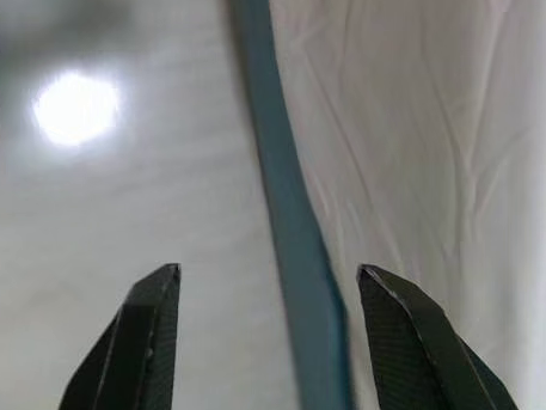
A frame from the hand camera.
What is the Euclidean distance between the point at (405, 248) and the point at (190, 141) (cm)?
Looks like 37.4 cm.
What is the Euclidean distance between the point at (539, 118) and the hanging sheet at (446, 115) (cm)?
Looks like 4.6 cm.
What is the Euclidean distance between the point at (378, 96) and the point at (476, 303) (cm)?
Looks like 15.1 cm.
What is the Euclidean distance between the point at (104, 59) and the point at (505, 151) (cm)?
Looks like 46.0 cm.
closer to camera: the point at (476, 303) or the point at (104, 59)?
It looks like the point at (476, 303) is nearer.
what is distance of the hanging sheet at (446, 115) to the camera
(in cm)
Estimated at 28.9 cm.
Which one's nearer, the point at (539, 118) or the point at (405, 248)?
The point at (539, 118) is the nearer one.
